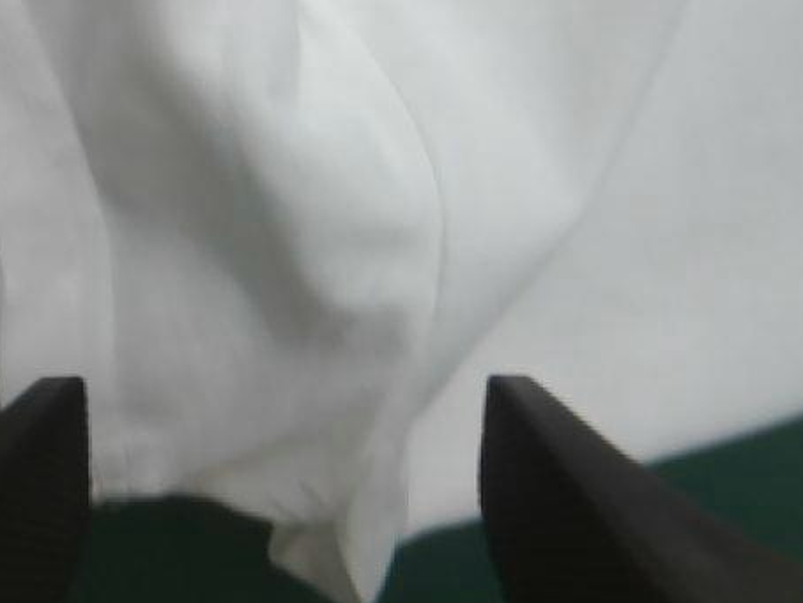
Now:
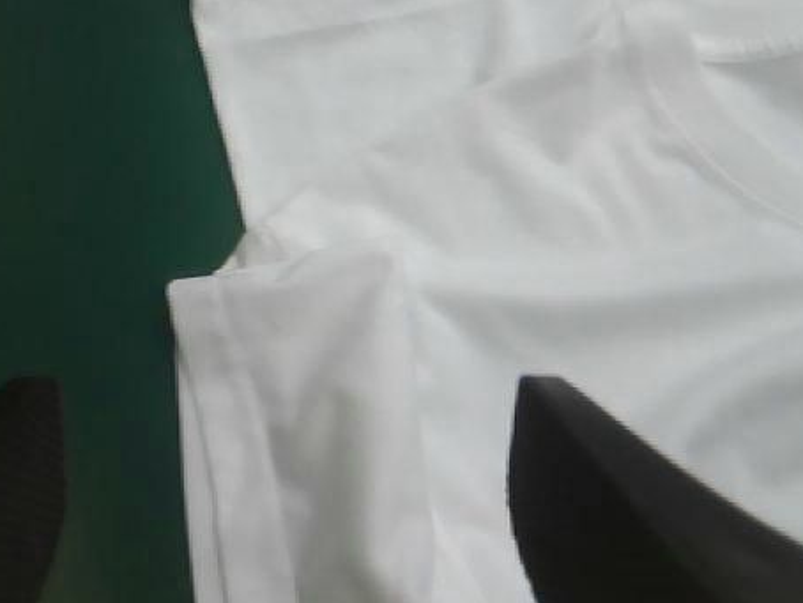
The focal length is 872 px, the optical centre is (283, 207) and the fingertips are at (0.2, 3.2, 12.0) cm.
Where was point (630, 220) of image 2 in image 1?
out of view
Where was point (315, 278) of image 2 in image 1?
out of view
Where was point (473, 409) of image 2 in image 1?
out of view
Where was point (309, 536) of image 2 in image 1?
[73, 29]
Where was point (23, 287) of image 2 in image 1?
out of view
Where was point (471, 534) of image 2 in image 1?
out of view
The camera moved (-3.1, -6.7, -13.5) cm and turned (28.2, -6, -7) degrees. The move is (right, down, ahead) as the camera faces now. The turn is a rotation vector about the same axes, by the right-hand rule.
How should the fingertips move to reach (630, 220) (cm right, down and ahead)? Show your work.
Match in image 1: out of view, so can't triangulate
Depth by eye ≈ 32.7 cm
Right of the camera = (x − centre x) × depth ÷ focal length = (630 − 283) × 32.7 ÷ 872 = 13.0 cm
Down from the camera = (y − centre y) × depth ÷ focal length = (220 − 207) × 32.7 ÷ 872 = 0.5 cm
Offset = (right, down, depth) − fingertips = (13.0, 0.5, 32.7) − (0.2, 3.2, 12.0) = (12.8, -2.7, 20.7) cm
Between the fingers? no
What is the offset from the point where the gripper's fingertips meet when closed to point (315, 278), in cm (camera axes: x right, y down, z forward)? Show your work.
Match in image 1: out of view, so can't triangulate
Depth by eye ≈ 32.2 cm
Right of the camera = (x − centre x) × depth ÷ focal length = (315 − 283) × 32.2 ÷ 872 = 1.2 cm
Down from the camera = (y − centre y) × depth ÷ focal length = (278 − 207) × 32.2 ÷ 872 = 2.6 cm
Offset = (right, down, depth) − fingertips = (1.2, 2.6, 32.2) − (0.2, 3.2, 12.0) = (1.0, -0.6, 20.2) cm
Between the fingers? no
